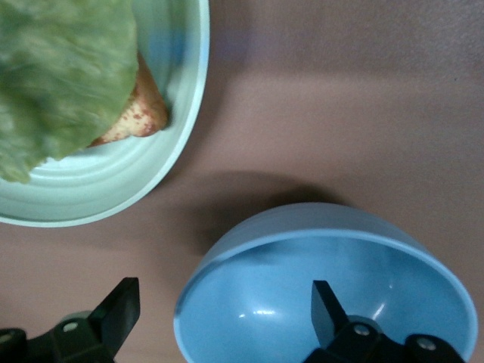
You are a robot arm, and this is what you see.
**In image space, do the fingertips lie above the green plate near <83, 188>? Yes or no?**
No.

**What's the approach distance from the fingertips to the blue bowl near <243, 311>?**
About 1.4 cm, forward only.

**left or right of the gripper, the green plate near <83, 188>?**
Left, I think.

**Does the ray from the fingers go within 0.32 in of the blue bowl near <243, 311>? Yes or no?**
No

